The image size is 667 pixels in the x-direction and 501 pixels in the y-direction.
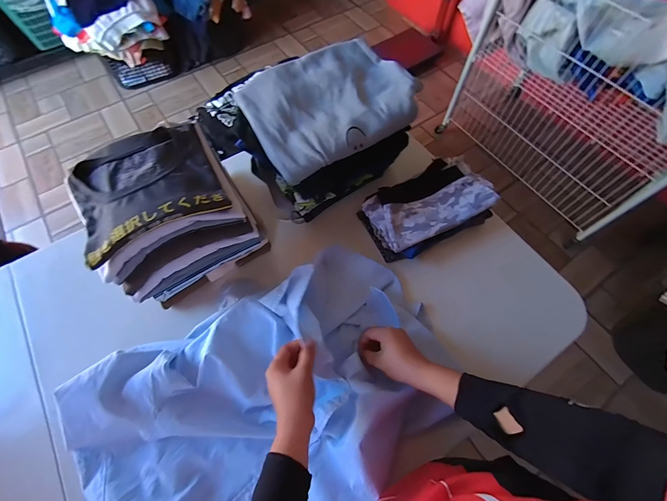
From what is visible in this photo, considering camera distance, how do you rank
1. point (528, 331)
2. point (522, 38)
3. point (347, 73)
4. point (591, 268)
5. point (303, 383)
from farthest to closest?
point (591, 268), point (522, 38), point (528, 331), point (347, 73), point (303, 383)

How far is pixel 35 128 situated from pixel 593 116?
9.272 feet

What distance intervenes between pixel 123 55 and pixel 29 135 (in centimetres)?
74.8

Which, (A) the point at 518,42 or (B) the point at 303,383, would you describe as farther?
(A) the point at 518,42

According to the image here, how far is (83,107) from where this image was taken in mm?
1901

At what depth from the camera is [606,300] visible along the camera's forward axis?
1.372 metres

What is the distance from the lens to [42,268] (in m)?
0.659

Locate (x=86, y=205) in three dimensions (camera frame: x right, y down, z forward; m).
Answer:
(-0.369, -0.068, 0.461)

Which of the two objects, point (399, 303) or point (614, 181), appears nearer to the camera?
point (399, 303)

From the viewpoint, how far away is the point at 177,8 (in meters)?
1.663

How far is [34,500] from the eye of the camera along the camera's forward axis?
518mm

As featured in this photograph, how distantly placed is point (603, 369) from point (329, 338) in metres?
1.291

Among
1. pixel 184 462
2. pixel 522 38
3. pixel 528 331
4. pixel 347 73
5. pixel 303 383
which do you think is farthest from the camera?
pixel 522 38

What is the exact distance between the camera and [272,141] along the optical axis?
0.521m

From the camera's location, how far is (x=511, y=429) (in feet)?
1.106

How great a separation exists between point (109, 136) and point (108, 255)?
1.821 metres

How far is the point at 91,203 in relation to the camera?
460mm

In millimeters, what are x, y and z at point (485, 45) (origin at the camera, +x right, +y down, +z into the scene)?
(648, -873, 1312)

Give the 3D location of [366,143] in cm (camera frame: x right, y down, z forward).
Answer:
(5.7, -18.3, 52.7)

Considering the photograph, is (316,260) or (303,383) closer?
(303,383)

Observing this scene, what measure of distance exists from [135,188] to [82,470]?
1.422 feet

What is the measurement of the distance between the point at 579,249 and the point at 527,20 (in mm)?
975

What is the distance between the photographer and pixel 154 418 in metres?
0.448
